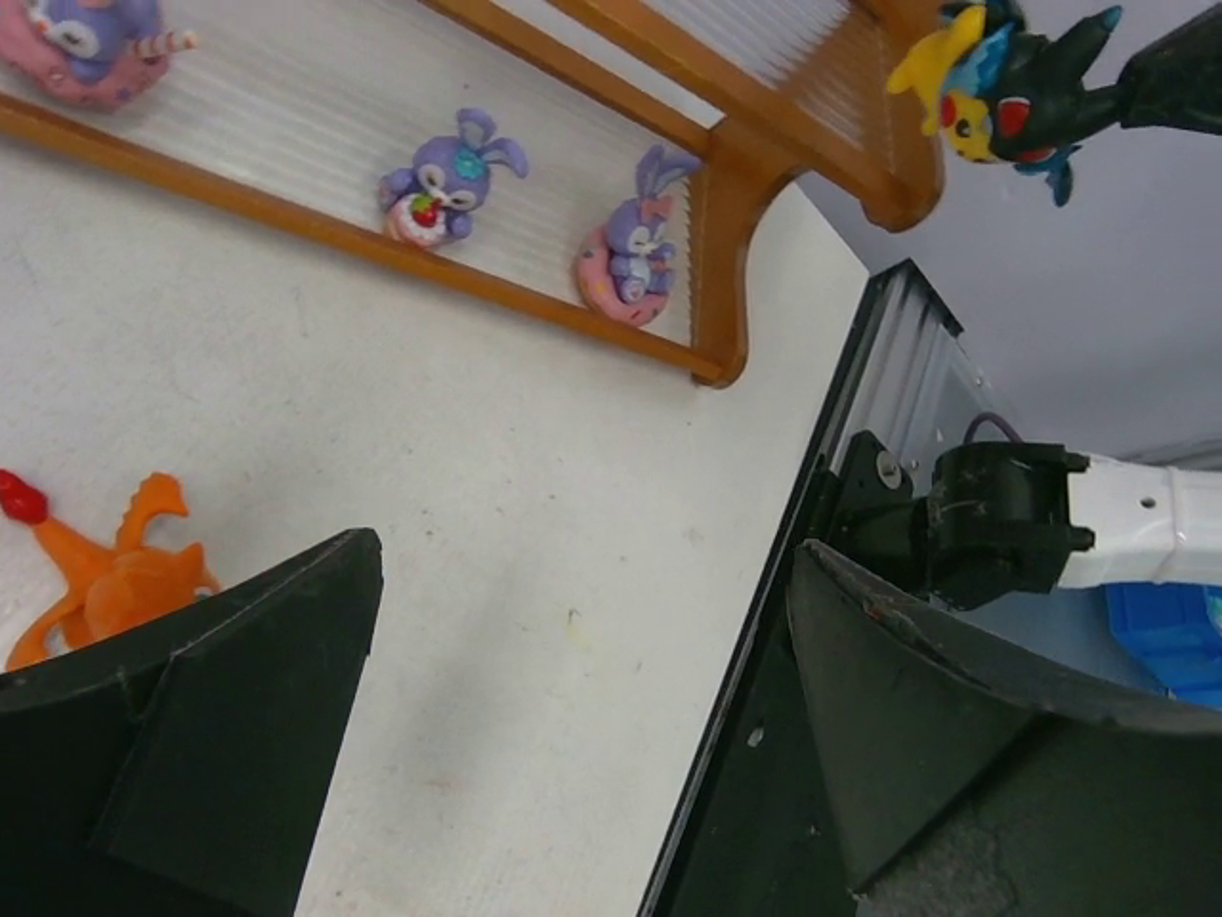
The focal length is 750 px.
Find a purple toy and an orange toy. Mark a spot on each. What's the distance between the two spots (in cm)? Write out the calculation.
Purple toy: pixel (426, 199), depth ≈ 35.1 cm
Orange toy: pixel (128, 583), depth ≈ 22.6 cm
Offset across the image ≈ 17.2 cm
Depth offset = 35.1 - 22.6 = 12.5 cm
Total distance = √(offset across the image² + depth offset²) = √(17.2² + 12.5²) = 21.3 cm
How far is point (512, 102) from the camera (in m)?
0.436
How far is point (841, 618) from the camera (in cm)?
11.5
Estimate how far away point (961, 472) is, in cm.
42.6
